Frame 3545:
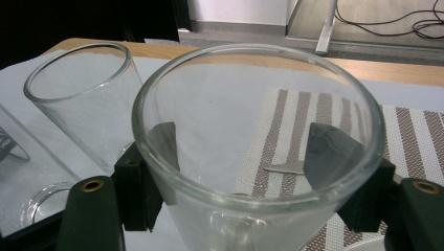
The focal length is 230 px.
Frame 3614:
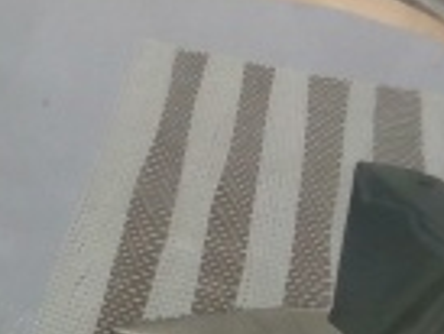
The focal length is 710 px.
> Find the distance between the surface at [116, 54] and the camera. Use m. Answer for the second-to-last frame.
0.155 metres.
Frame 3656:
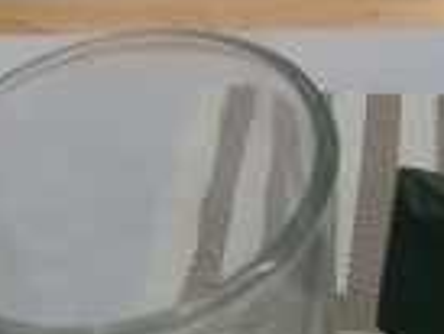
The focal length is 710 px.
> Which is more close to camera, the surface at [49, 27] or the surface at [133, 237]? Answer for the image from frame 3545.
The surface at [133, 237], by the look of it.
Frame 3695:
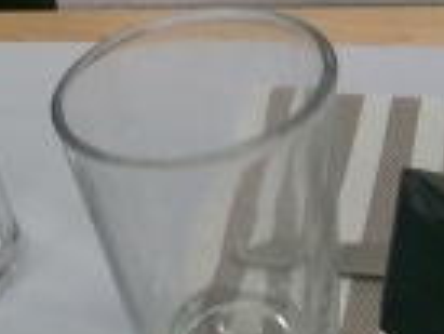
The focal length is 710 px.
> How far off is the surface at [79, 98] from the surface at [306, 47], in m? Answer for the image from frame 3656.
Somewhere around 0.184 metres.
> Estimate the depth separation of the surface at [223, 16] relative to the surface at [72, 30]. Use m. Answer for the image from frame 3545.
0.505 metres, approximately.
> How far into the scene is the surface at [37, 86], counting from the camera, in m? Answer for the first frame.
Around 0.137 metres.
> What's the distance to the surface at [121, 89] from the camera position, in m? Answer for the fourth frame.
Its depth is about 0.182 metres.
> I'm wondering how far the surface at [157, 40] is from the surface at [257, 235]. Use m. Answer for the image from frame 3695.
Roughly 0.060 metres in a straight line.
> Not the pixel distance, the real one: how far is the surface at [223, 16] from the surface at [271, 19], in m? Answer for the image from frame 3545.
About 0.359 metres, straight-line.
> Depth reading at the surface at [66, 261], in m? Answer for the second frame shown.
Its depth is about 0.160 metres.
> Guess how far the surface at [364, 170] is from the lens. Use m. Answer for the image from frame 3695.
Depth: 0.291 metres.
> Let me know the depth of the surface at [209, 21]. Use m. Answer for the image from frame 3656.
Its depth is about 0.353 metres.
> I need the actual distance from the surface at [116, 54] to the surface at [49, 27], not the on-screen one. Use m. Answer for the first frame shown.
It's about 1.250 metres.
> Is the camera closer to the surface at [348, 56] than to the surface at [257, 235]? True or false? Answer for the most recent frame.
false
